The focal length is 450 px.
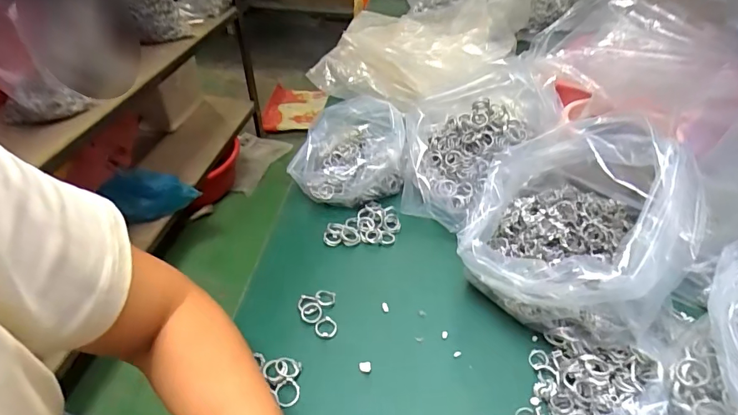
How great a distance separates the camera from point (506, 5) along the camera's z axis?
2.947 ft

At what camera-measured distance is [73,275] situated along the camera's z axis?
252 millimetres

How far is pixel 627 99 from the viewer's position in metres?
0.55

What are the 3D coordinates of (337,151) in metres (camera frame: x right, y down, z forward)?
(-0.043, -0.075, 0.600)

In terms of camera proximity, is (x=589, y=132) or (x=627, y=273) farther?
(x=589, y=132)

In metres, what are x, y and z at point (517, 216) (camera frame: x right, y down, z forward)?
(0.155, 0.009, 0.464)

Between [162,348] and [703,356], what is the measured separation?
380 mm

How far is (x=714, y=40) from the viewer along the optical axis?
2.303 ft

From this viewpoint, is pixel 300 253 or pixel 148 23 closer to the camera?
pixel 300 253

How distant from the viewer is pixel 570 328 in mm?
415

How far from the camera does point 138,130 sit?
5.263 ft

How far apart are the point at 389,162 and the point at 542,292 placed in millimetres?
255

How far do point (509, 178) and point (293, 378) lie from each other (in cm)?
29.1

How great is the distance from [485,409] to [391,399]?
0.08m

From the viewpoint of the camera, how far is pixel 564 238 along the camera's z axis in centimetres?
43.5

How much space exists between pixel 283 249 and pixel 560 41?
520 mm

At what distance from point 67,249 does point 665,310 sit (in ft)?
1.52

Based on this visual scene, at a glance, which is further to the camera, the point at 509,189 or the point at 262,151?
the point at 262,151

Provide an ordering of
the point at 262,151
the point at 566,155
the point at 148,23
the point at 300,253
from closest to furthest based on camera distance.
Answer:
the point at 566,155 → the point at 300,253 → the point at 148,23 → the point at 262,151

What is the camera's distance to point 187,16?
4.236 feet

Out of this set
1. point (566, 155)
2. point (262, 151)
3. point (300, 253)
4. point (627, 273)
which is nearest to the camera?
point (627, 273)

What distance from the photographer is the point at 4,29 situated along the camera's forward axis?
0.84 meters

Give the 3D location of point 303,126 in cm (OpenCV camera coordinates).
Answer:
(-27.6, -34.2, 187.3)
